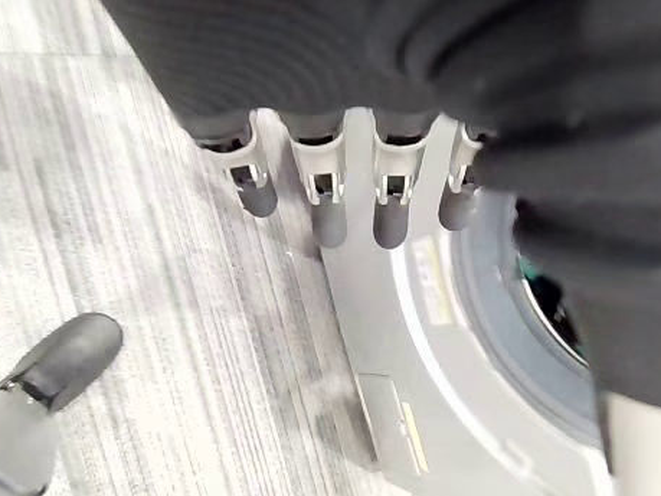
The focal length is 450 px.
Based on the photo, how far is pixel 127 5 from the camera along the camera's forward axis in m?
0.071

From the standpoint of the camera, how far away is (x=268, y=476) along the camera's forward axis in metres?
0.526

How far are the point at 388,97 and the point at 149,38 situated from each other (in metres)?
0.039

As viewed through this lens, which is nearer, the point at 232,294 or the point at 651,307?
the point at 651,307

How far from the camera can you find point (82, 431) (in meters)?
0.464

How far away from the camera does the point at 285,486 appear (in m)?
0.532

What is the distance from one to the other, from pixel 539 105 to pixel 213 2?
0.045 meters

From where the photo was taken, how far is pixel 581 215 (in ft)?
0.210

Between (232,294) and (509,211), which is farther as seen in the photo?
(232,294)

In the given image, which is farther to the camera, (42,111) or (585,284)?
(42,111)

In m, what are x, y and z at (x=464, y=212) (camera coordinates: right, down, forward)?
(0.048, -0.013, 0.160)

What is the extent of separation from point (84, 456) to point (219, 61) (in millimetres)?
509

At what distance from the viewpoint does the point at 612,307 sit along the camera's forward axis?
0.233ft

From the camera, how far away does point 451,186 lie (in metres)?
0.149

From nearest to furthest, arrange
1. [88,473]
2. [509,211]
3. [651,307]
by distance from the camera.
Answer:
1. [651,307]
2. [509,211]
3. [88,473]

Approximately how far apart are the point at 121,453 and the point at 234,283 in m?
0.216

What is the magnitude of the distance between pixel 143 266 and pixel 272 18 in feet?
1.596

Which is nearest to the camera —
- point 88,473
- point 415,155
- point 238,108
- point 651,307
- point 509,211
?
point 651,307

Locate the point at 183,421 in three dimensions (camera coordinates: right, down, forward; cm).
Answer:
(-16.3, 19.5, 50.1)

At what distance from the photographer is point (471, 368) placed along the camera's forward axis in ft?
1.306

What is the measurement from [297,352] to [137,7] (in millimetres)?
522

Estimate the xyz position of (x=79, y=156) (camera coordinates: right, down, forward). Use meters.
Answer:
(-0.256, -0.091, 0.506)

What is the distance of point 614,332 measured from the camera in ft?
0.248
